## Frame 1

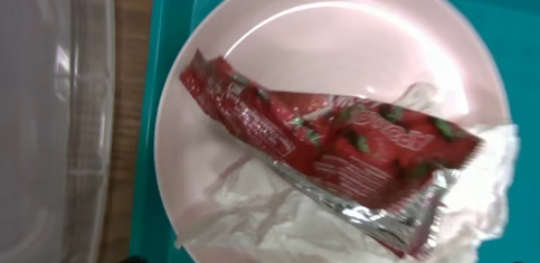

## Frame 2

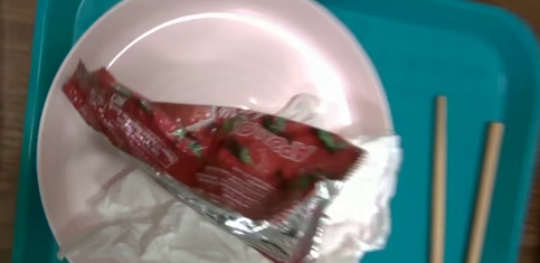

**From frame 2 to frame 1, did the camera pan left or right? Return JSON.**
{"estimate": "left"}

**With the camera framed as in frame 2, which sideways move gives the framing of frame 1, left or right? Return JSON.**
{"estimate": "left"}

